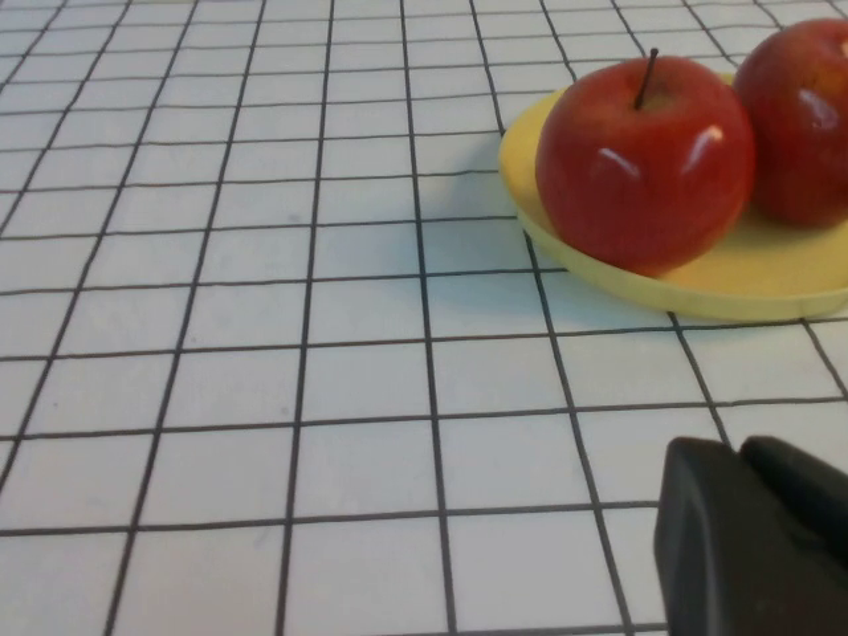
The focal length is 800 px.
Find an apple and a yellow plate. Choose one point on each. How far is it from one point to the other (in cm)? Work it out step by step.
Apple: pixel (645, 151), depth ≈ 28.4 cm
Yellow plate: pixel (770, 270), depth ≈ 33.0 cm
Gap in the image plane ≈ 7.5 cm
Depth gap = 33.0 - 28.4 = 4.6 cm
Distance = √(gap in the image plane² + depth gap²) = √(7.5² + 4.6²) = 8.8 cm
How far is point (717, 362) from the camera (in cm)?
29.7
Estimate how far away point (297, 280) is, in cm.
34.3
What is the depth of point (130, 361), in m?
0.310
